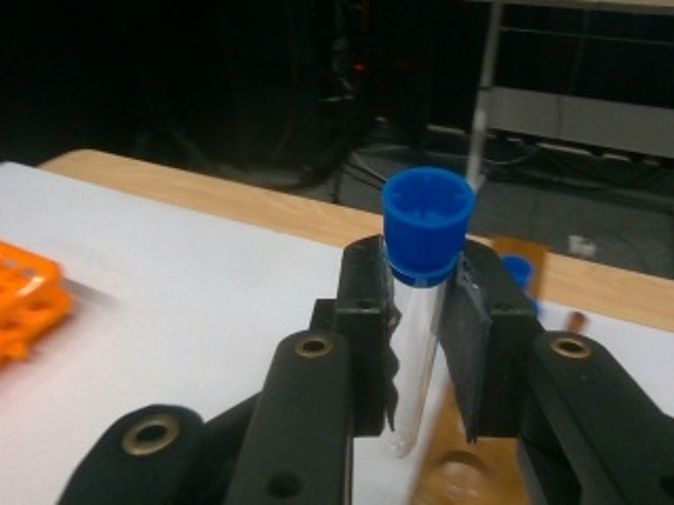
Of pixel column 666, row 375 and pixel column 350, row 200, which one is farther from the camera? pixel column 350, row 200
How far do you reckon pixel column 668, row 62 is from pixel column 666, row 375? 5.5 ft
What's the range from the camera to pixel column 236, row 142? 5.4 ft
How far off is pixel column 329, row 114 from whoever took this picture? 5.9 ft
